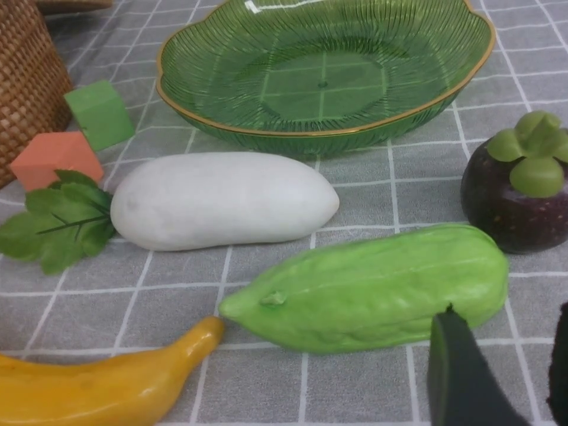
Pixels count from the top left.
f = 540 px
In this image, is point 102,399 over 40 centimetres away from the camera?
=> No.
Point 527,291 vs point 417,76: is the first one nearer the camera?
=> Yes.
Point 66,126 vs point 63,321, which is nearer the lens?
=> point 63,321
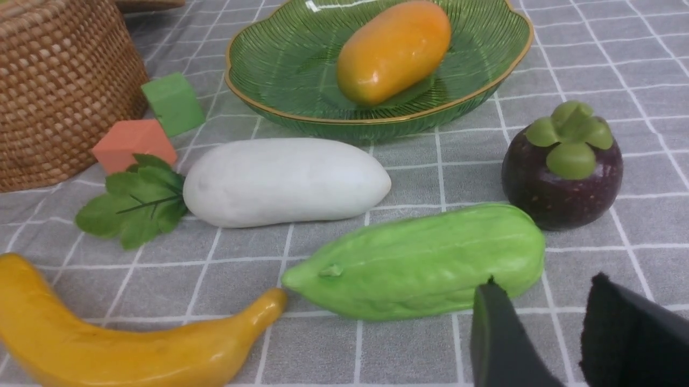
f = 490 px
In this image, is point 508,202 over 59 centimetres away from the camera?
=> No.
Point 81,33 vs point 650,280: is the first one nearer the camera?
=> No.
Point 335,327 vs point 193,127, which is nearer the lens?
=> point 335,327
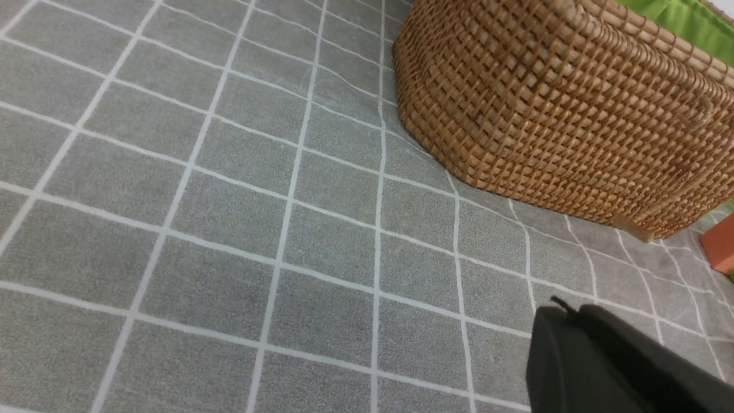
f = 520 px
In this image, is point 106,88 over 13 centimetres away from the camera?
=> Yes.
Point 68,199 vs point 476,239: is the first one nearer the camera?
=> Yes.
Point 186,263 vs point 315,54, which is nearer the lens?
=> point 186,263
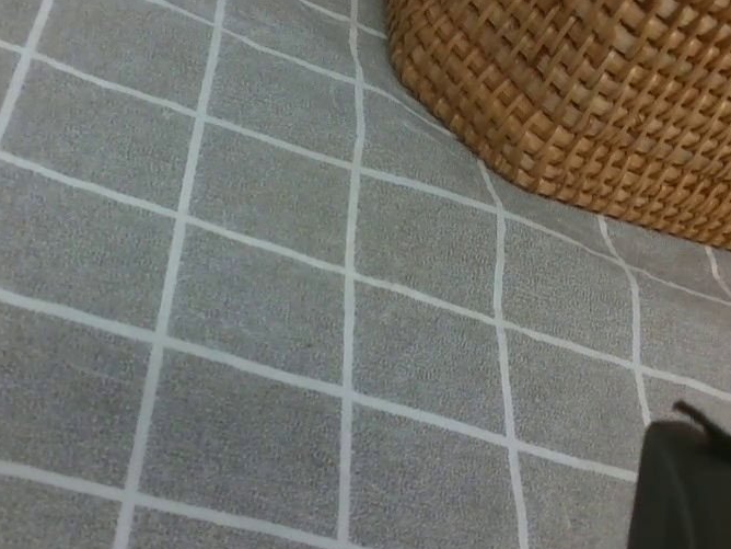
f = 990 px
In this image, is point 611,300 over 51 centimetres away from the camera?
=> No.
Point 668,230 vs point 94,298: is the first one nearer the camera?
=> No.
